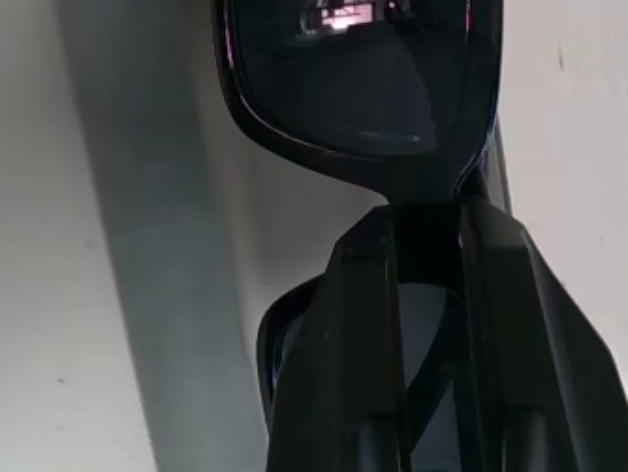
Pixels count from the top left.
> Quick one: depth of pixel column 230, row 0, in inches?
The camera is 4.9 inches from pixel column 230, row 0.
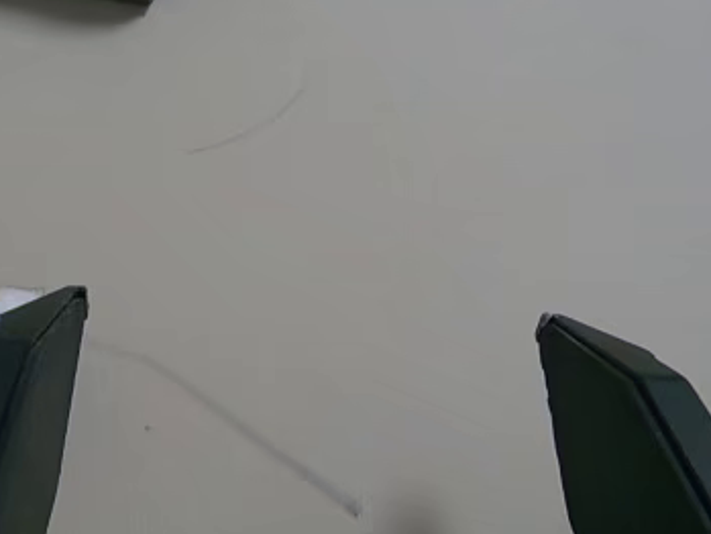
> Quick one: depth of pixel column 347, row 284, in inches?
The camera is 6.8 inches from pixel column 347, row 284.
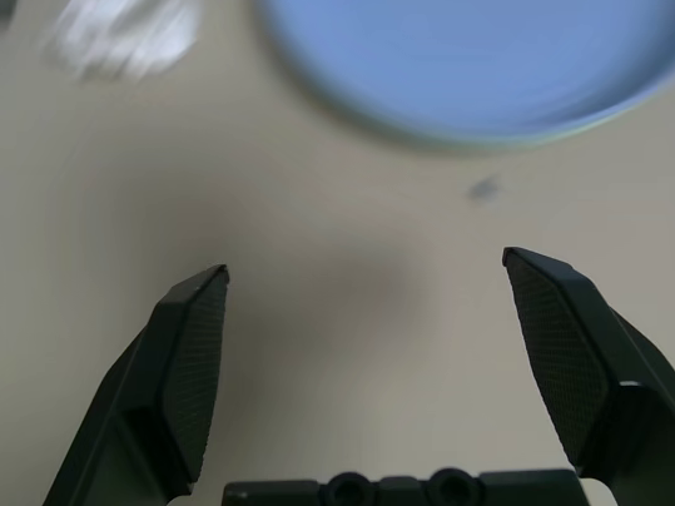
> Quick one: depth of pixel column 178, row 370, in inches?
The camera is 3.5 inches from pixel column 178, row 370.
